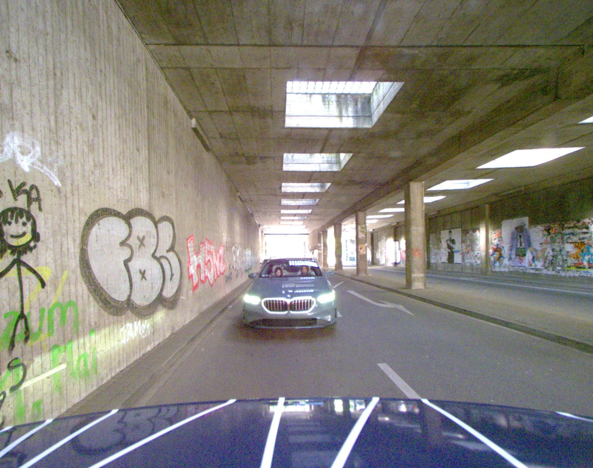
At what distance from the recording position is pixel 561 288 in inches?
491

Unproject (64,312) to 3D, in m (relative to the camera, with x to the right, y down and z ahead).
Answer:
(-2.31, 0.78, 2.57)

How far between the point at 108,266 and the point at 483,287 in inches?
581

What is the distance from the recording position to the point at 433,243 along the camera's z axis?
2501cm

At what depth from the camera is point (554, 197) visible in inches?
566

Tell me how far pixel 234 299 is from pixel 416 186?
26.6 ft

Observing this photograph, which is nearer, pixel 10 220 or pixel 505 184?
pixel 10 220

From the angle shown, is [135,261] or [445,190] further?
[445,190]

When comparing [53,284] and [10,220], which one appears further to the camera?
[53,284]

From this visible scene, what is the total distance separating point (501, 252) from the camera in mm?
17420

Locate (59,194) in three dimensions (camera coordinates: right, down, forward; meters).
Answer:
(-2.33, -0.39, 2.63)

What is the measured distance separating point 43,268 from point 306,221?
24.9 m

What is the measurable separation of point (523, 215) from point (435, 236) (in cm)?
873

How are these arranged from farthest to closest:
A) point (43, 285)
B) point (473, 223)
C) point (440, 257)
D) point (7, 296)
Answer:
point (440, 257) → point (473, 223) → point (43, 285) → point (7, 296)

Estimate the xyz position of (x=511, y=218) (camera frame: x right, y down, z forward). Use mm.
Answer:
(12294, -804, 16910)

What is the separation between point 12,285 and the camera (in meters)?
2.08

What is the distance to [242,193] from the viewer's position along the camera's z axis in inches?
582

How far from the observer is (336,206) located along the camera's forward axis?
750 inches

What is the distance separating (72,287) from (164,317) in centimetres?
231

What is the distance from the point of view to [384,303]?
921 cm

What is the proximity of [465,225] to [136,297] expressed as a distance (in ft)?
73.1

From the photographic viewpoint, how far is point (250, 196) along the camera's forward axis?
15.3 meters

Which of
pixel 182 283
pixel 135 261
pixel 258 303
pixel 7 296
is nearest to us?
pixel 7 296
